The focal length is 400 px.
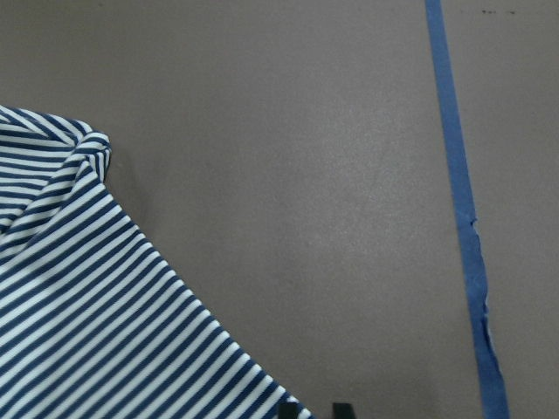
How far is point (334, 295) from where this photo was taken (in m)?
0.180

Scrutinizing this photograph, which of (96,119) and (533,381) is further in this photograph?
(96,119)

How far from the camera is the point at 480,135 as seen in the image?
21.6 centimetres

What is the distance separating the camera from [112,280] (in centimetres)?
17.9

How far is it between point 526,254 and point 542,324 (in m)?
0.032

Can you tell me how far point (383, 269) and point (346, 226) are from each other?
0.026 metres

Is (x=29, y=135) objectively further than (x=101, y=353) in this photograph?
Yes

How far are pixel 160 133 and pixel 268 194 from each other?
70 millimetres

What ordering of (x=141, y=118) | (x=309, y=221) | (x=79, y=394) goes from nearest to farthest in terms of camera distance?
(x=79, y=394)
(x=309, y=221)
(x=141, y=118)

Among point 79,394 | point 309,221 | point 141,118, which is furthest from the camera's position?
point 141,118

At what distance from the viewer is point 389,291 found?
7.09 inches

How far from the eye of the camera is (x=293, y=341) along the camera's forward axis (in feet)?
0.561

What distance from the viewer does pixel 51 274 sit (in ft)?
0.582

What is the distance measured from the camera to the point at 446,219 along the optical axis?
0.195m

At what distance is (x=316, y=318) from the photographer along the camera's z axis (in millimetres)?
175

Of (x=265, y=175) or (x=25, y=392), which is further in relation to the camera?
(x=265, y=175)

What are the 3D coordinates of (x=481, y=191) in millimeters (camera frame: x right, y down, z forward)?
(100, -8, 202)

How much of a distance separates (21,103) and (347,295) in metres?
0.209

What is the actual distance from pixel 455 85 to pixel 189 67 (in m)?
0.155

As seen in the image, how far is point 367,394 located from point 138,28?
0.244 metres

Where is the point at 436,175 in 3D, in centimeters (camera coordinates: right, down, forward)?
(7.9, -1.6, 20.6)

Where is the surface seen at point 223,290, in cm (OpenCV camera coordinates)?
(-2.6, 3.7, 18.1)

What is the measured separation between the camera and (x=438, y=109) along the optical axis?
8.83 inches
